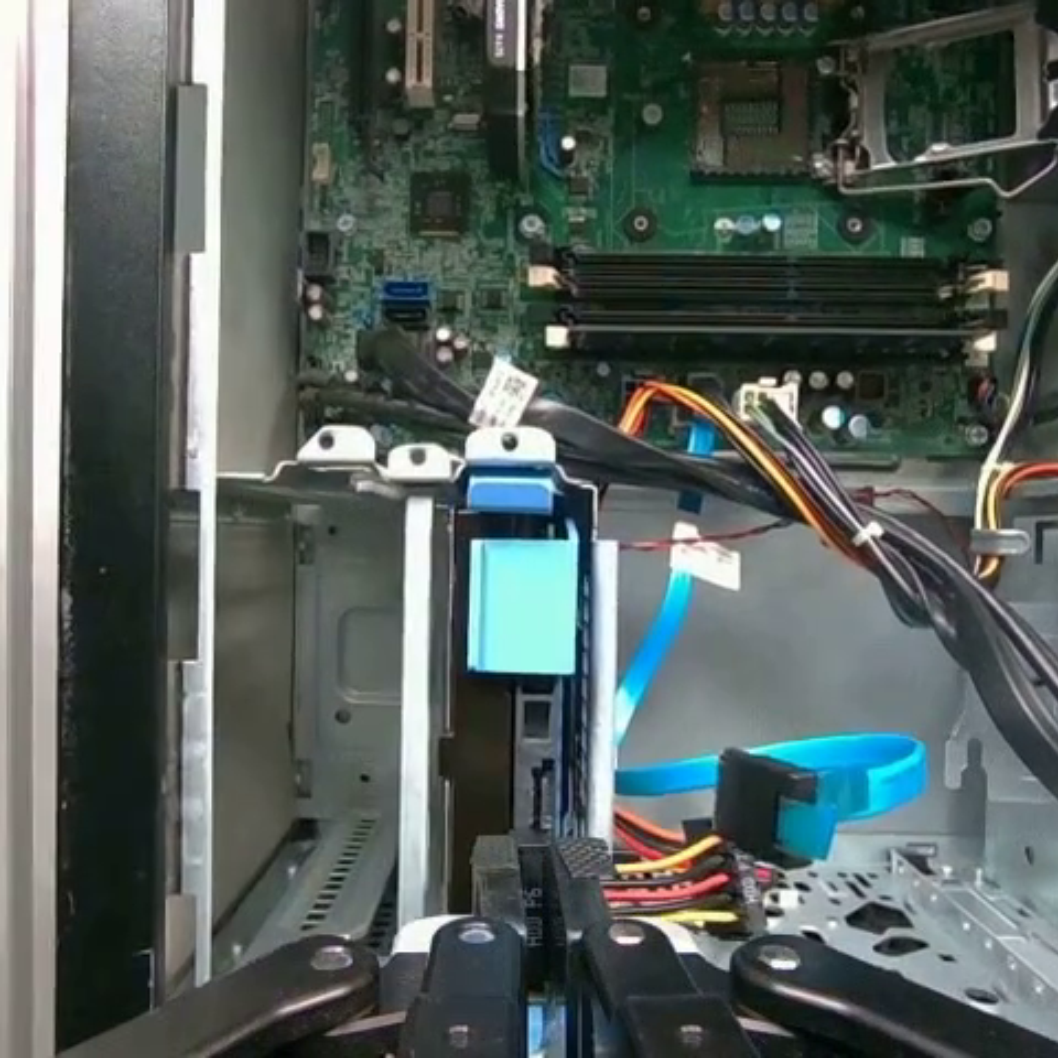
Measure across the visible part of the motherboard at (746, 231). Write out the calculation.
True span ≈ 24.1 cm
Edge pixels: (305, 231), (997, 231)
Apparent span = 997 - 305 = 692 px
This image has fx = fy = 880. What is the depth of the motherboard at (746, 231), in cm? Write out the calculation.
Distance from the camera = focal length · true span / apparent span = 880 · 24.1 / 692 = 30.6 cm
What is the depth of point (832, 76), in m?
0.30
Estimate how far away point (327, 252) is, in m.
0.31
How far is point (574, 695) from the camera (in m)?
0.18
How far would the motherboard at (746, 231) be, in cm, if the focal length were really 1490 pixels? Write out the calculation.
Distance from the camera = focal length · true span / apparent span = 1490 · 24.1 / 692 = 51.9 cm
